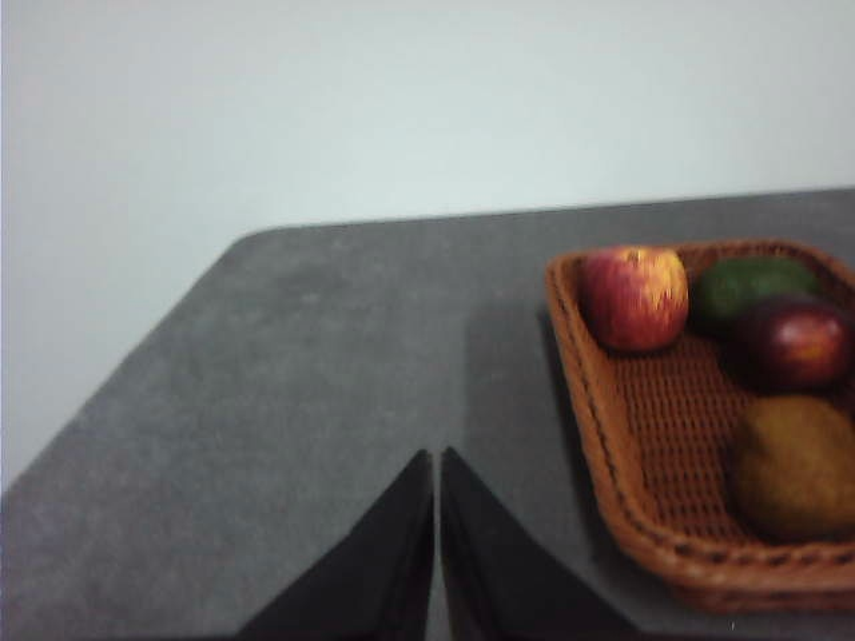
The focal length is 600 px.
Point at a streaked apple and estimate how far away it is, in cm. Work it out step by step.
Position in the image: (635, 297)
Edge pixels: (580, 299), (688, 299)
Span in the image = 688 - 580 = 108 px
Actual span ≈ 6.8 cm
Distance from the camera = focal length × actual span / span in the image = 600 × 6.8 / 108 = 37.8 cm
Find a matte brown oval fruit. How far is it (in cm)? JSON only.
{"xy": [791, 466], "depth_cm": 25.9}
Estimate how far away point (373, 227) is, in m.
0.74
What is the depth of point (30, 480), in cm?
37.7
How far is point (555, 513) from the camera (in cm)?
31.7
